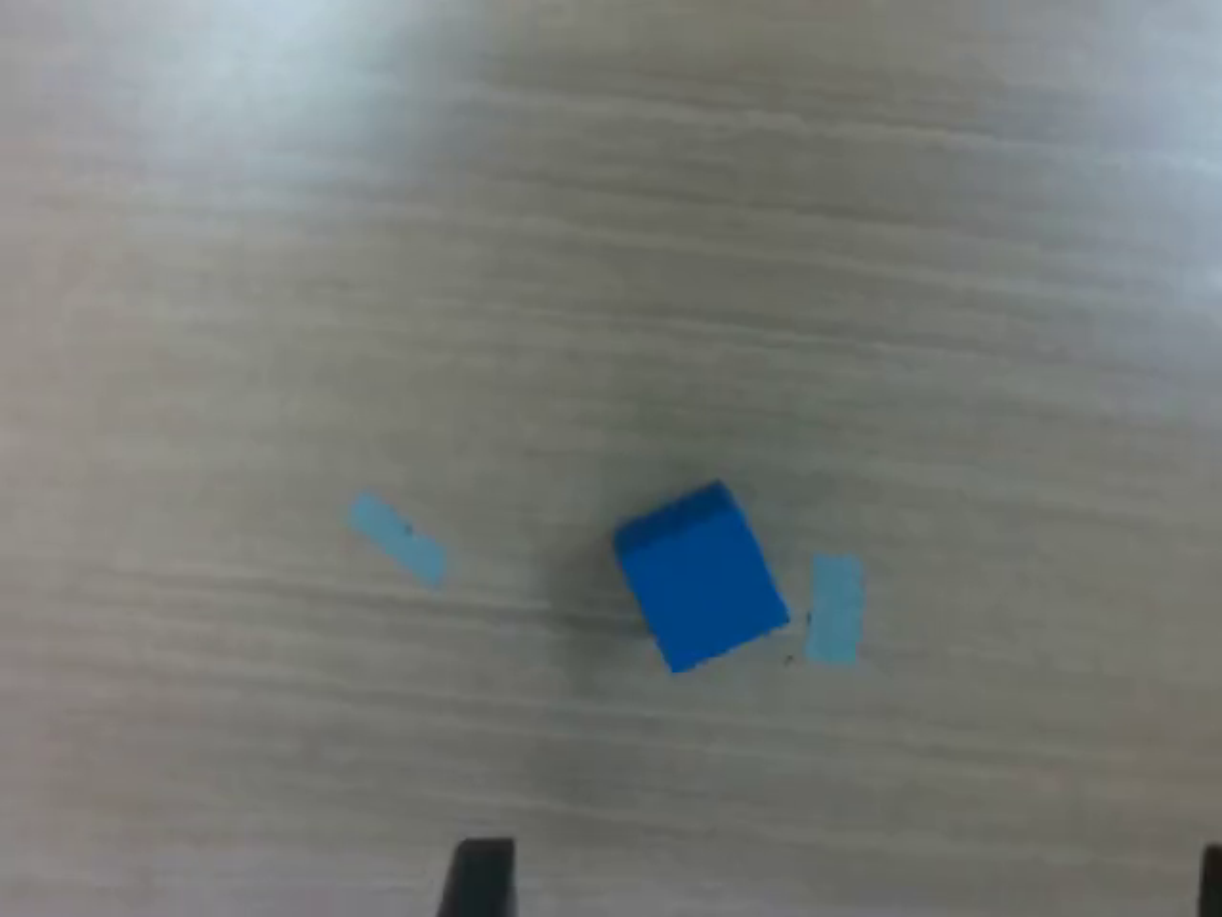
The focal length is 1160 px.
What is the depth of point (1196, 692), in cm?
25.2
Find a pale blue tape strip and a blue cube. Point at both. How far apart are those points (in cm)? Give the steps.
Pale blue tape strip: at (371, 516), depth: about 24.0 cm
Blue cube: at (694, 564), depth: about 22.0 cm
Offset across the image: about 6.5 cm
Depth offset = 24.0 - 22.0 = 2.0 cm
Total distance = sqrt(offset across the image^2 + depth offset^2) = sqrt(6.5^2 + 2.0^2) = 6.8 cm
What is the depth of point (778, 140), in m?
0.231
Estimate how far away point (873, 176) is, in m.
0.233
